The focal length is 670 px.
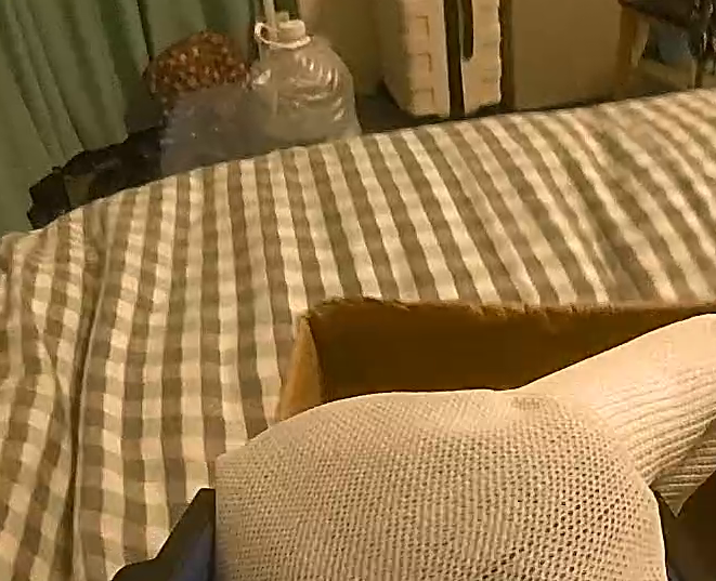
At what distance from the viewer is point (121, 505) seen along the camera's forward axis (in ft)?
0.80

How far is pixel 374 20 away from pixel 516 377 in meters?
2.04

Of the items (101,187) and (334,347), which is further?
(101,187)

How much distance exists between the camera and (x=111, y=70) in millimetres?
2015

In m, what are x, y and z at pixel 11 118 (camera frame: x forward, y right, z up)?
(1.809, -1.073, 0.535)

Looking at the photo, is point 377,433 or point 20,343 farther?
point 20,343

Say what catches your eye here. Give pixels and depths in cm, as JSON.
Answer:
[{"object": "cardboard box", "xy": [335, 337], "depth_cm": 19.4}]

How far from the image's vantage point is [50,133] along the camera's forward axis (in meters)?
1.96

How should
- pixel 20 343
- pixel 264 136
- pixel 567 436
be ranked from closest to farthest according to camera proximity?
pixel 567 436 → pixel 20 343 → pixel 264 136

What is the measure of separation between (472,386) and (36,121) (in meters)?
2.10

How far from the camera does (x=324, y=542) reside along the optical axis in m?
0.09

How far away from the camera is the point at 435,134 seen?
0.44m

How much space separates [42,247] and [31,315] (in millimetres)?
84

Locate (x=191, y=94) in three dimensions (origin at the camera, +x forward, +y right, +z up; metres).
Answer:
(1.874, -0.499, 0.579)

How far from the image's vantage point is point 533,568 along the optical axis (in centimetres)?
7.5

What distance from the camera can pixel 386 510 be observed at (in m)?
0.09

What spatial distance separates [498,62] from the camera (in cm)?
178.0

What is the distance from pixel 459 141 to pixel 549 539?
372 mm
